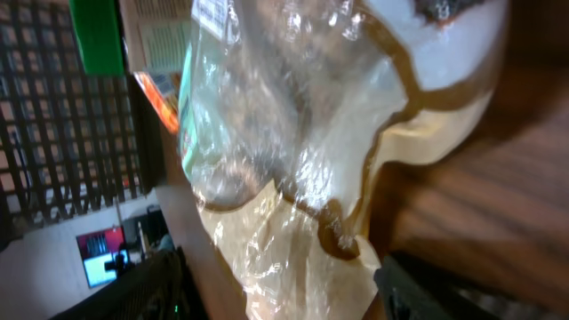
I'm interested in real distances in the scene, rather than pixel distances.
Between point [434, 13] and point [29, 106], the distance is fifty-seven centimetres.
Point [434, 13] lies at roughly six centimetres from the camera.
The scene depth at point [29, 106] is forty-four centimetres.
From the lens, point [26, 140] is about forty-five centimetres away.
